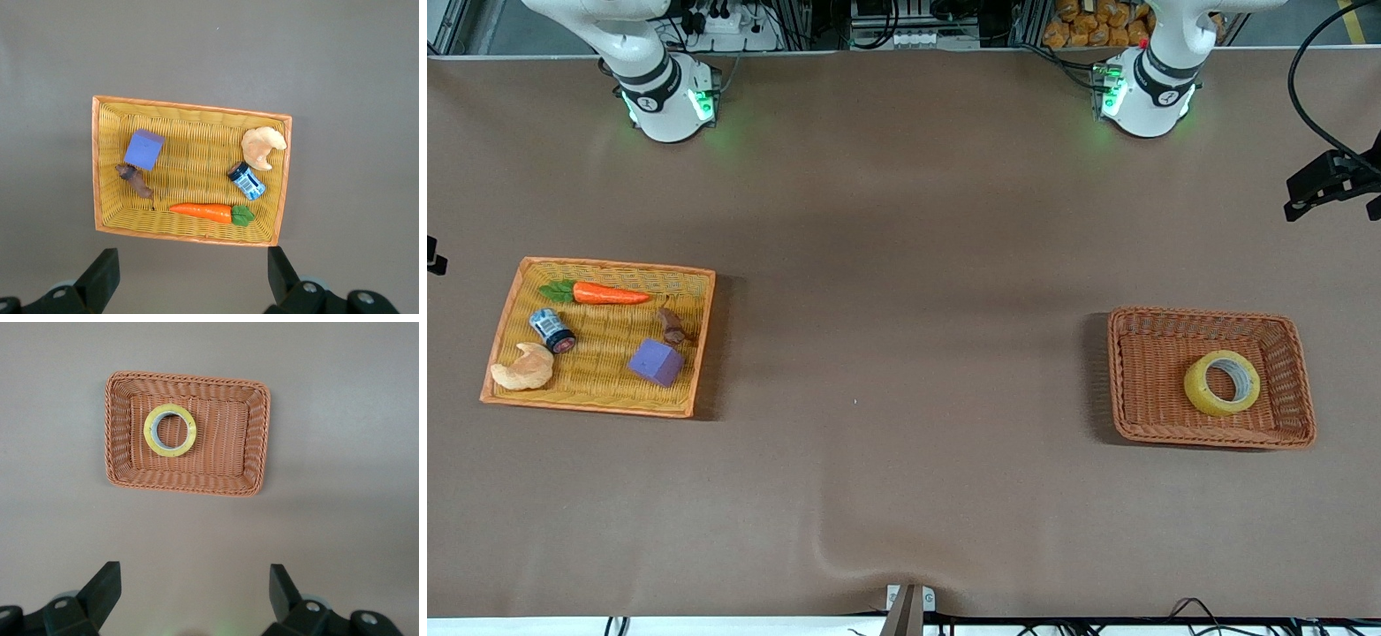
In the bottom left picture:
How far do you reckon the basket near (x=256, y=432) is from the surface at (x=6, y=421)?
Looks like 58.8 centimetres.
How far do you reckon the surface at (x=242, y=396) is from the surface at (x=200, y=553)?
Looks like 39.5 centimetres.
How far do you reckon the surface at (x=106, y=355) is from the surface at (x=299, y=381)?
Looks like 44.2 centimetres.
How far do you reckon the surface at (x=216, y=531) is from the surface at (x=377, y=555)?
Looks like 41.9 centimetres.
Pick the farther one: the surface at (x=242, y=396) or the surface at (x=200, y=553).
The surface at (x=200, y=553) sits farther back.
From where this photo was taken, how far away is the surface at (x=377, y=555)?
It's roughly 64.6 centimetres from the lens.
